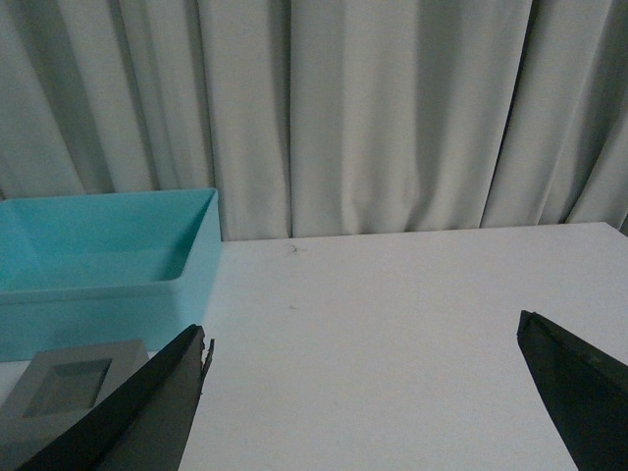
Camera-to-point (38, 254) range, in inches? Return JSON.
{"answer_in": 24}
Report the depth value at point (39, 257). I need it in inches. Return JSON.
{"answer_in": 24}
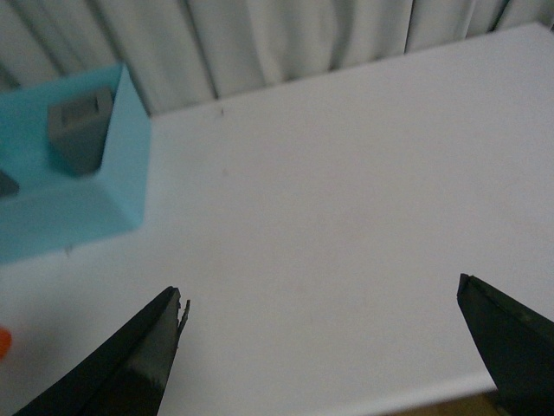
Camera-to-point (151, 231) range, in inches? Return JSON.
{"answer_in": 17}
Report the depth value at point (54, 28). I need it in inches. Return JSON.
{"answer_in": 18}
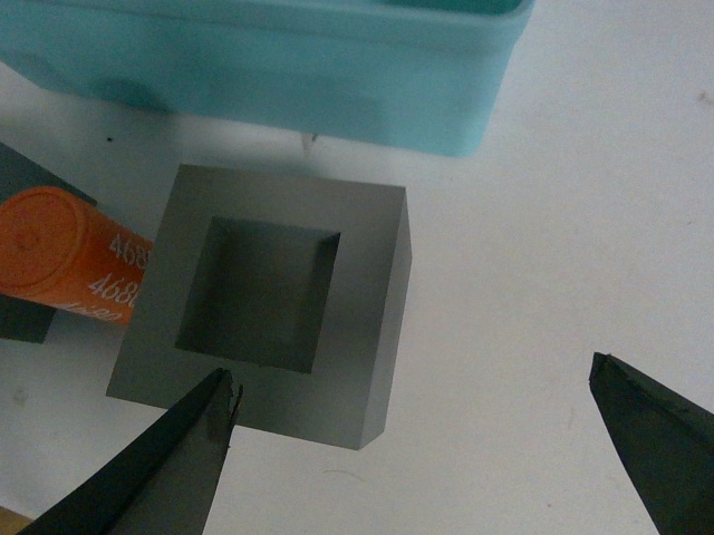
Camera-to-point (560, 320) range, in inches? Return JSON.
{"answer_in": 9}
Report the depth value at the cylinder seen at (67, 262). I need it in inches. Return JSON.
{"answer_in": 7}
